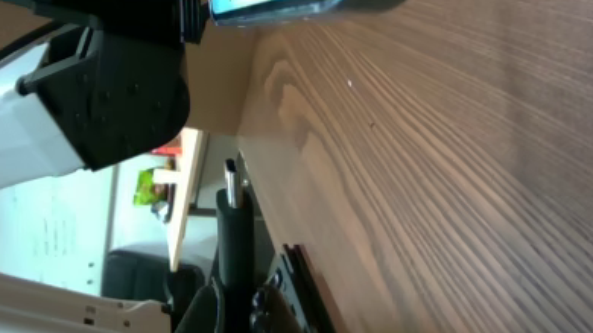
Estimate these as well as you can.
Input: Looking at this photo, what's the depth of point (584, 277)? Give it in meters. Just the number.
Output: 0.243
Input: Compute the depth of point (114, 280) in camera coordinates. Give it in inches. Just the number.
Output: 99.0
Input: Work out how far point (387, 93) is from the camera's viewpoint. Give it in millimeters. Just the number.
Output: 418
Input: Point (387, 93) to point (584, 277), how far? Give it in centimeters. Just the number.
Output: 21.5
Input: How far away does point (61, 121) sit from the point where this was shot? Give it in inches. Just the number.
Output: 8.7
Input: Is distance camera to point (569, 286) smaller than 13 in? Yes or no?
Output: yes
